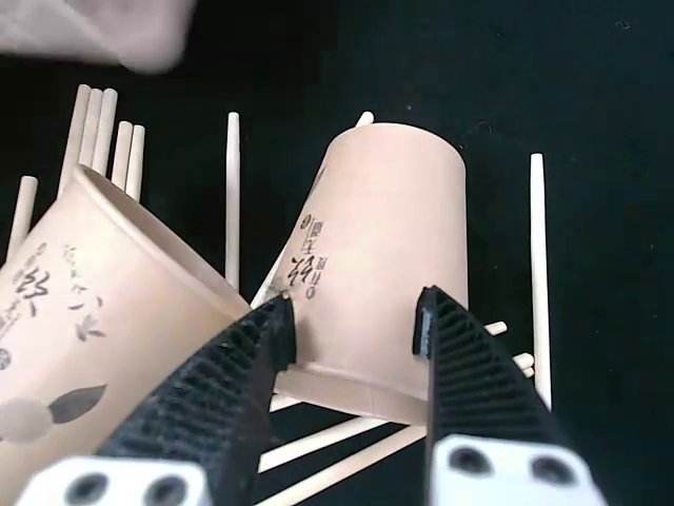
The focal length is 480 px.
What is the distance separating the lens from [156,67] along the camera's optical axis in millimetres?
215

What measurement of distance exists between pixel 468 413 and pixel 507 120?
0.501 ft

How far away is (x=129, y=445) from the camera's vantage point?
84mm

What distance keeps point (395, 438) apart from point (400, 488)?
0.061ft

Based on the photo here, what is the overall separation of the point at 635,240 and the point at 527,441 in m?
0.15

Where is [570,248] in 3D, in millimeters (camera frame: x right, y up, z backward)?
(98, 0, -197)

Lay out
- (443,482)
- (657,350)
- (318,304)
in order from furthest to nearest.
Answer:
(657,350)
(318,304)
(443,482)

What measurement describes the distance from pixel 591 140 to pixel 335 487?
177 millimetres

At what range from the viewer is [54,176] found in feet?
0.68

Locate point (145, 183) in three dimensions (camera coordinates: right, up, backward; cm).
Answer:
(-8.0, 2.7, -20.6)

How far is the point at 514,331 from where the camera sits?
0.19 m

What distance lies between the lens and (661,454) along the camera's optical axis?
184 mm

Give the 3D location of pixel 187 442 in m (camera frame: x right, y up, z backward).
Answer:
(-0.025, -0.034, -0.085)

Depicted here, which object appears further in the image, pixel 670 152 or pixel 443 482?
pixel 670 152

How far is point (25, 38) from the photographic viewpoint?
8.53 inches

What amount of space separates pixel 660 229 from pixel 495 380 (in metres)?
0.15

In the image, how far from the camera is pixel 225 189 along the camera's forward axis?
205mm

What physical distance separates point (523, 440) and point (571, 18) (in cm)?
20.1

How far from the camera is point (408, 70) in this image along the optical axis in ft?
0.69

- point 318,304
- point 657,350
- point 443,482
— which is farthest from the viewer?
point 657,350

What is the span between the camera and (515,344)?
19.2 centimetres

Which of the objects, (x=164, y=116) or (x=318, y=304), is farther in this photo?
(x=164, y=116)

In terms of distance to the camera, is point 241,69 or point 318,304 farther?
point 241,69
